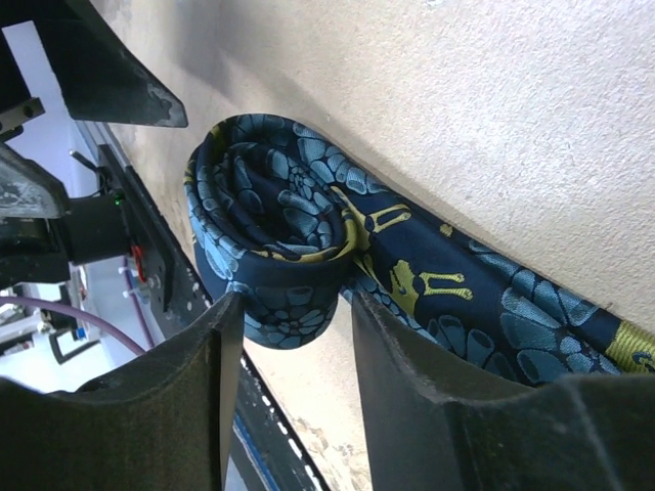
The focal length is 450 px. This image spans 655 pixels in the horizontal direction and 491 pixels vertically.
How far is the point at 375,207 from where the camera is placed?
0.15 meters

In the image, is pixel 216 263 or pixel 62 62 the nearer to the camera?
pixel 216 263

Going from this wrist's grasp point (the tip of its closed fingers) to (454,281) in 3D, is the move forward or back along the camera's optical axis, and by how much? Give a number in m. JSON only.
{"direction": "back", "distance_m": 0.018}

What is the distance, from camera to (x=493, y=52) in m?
0.12

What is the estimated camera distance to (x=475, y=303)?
0.411 feet

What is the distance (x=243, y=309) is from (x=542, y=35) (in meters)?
0.11

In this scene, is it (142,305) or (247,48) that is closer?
(247,48)

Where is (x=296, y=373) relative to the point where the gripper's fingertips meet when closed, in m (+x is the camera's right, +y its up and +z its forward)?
(-0.008, -0.055, 0.100)

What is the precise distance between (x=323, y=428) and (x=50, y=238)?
0.28 metres

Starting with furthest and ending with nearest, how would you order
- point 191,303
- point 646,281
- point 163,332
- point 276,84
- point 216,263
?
point 163,332
point 191,303
point 276,84
point 216,263
point 646,281

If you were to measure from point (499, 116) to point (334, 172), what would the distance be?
6.2cm

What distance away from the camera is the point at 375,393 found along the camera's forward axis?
0.10 meters

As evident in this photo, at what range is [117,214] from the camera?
407mm

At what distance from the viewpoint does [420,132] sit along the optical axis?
142 mm

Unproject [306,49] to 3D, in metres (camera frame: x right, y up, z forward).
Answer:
(-0.009, 0.077, 0.176)

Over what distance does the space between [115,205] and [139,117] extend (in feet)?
0.70

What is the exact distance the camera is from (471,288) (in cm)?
12.6

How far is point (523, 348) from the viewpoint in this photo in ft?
0.38

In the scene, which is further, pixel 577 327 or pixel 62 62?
pixel 62 62

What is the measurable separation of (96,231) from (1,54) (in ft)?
0.68

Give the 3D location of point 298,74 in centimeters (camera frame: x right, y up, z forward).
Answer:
(-1.2, 7.1, 18.4)

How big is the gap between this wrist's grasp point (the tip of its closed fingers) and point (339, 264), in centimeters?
1.9

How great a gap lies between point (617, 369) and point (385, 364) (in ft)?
0.18

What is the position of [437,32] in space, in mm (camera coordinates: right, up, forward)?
(31, 61, 129)

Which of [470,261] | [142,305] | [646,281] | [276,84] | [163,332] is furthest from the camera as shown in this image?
[142,305]

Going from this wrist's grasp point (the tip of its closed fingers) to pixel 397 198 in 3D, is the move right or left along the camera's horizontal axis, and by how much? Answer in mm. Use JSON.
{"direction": "right", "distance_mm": 33}

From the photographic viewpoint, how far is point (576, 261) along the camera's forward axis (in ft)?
0.37
